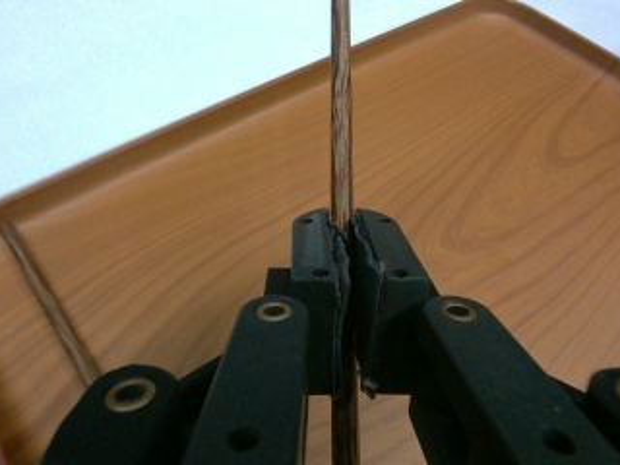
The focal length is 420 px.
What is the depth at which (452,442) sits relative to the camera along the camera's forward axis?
6.4cm

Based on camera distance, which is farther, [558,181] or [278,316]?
[558,181]

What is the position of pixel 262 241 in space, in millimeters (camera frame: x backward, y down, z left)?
(-176, 4, 20)

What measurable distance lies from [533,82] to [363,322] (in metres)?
0.252

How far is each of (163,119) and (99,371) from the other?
0.417 feet

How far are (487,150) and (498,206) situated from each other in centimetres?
3.8

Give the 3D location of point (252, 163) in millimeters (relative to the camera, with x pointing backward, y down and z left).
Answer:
(-199, -33, 27)

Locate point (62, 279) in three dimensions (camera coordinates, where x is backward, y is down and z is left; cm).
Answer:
(-15.5, 1.8, 9.3)

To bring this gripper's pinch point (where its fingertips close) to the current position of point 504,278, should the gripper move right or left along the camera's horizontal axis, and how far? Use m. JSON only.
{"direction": "right", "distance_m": 0.076}

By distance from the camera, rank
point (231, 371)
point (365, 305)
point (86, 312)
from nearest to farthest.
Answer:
point (231, 371) < point (365, 305) < point (86, 312)

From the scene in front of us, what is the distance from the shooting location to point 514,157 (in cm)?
22.5

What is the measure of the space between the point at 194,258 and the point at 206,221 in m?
0.018

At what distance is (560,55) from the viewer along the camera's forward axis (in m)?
0.290

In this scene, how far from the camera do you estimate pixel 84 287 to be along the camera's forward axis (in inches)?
6.10

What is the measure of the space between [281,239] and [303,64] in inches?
4.99

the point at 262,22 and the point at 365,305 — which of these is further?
the point at 262,22

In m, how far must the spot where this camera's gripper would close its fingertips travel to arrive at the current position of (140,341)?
0.084

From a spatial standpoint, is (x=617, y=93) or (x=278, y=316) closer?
(x=278, y=316)

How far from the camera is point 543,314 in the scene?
174 millimetres

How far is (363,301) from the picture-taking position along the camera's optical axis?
8.4cm

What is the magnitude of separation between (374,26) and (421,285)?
258 mm

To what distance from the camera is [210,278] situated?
16.4 cm

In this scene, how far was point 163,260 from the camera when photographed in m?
0.166

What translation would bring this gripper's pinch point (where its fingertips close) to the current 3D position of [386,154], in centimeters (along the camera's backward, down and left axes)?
(-10.2, -4.2, -3.1)

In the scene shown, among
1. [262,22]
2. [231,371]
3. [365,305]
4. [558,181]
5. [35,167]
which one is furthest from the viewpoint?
[262,22]

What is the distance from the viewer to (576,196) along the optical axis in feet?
0.704

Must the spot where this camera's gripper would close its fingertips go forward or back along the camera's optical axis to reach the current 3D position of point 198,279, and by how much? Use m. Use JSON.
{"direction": "forward", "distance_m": 0.051}
